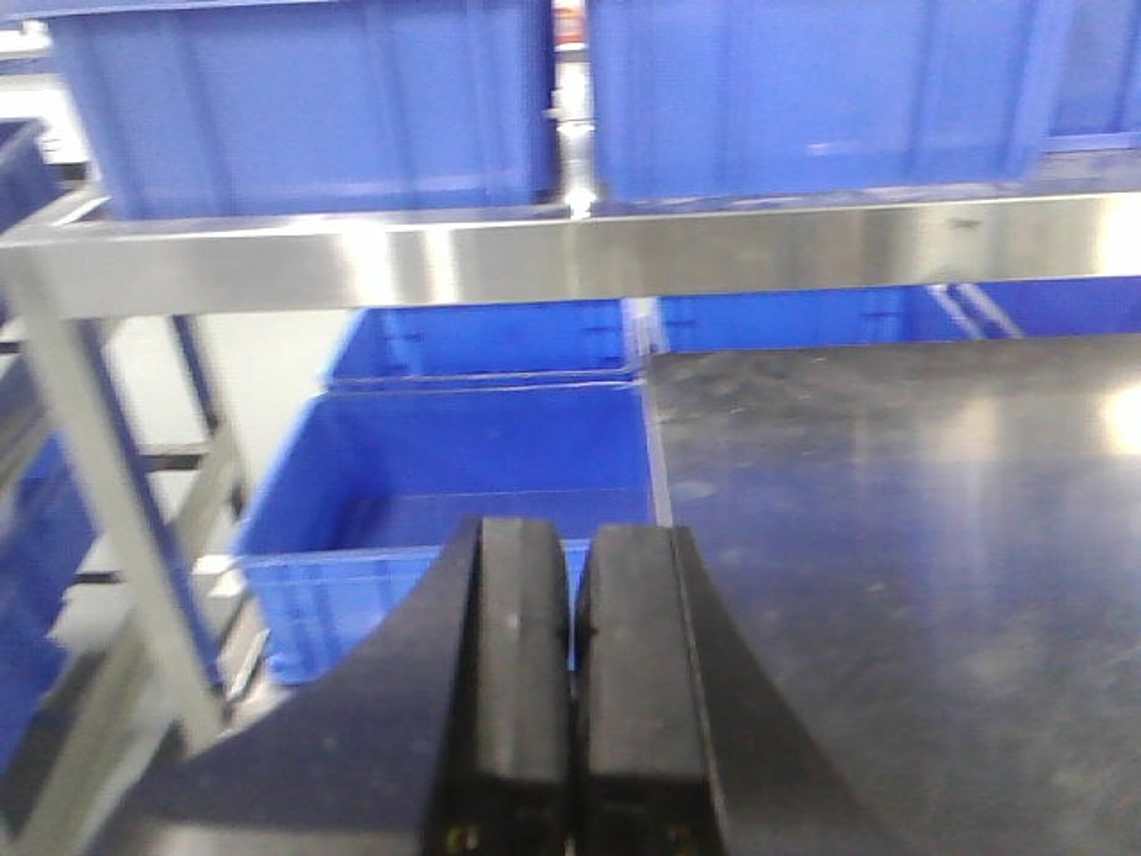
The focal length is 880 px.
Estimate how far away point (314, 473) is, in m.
1.078
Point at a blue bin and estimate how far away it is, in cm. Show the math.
Location: (232, 106)
Opposite edges: (79, 108), (548, 108)
Size in the image = 548 - 79 = 469 px
True size: about 32.4 cm
Distance from the camera = focal length * true size / size in the image = 880 * 32.4 / 469 = 60.8 cm
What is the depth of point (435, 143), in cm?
62.9
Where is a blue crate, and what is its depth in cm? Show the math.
Location: (722, 97)
Opposite edges: (596, 100), (1052, 100)
Size in the image = 1052 - 596 = 456 px
True size: about 31.8 cm
Distance from the camera = focal length * true size / size in the image = 880 * 31.8 / 456 = 61.4 cm
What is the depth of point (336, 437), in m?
1.148
